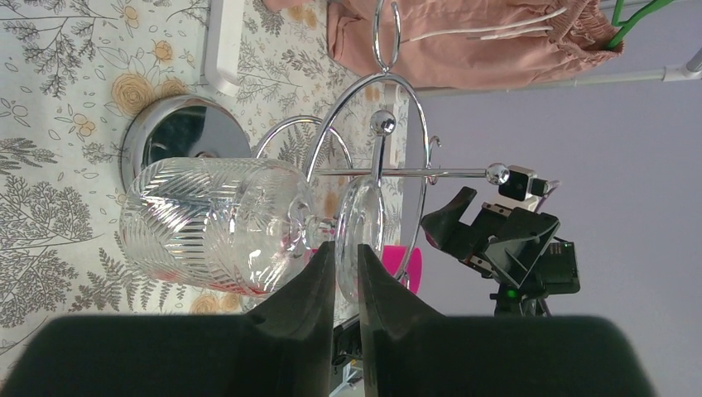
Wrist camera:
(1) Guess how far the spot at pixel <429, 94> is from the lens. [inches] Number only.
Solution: 31.4
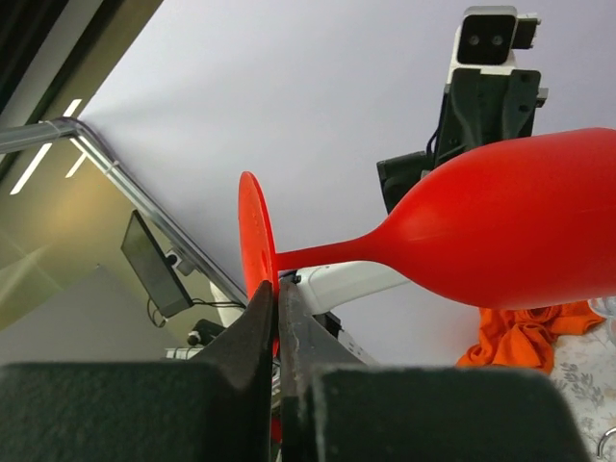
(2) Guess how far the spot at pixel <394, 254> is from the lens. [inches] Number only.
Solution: 7.0
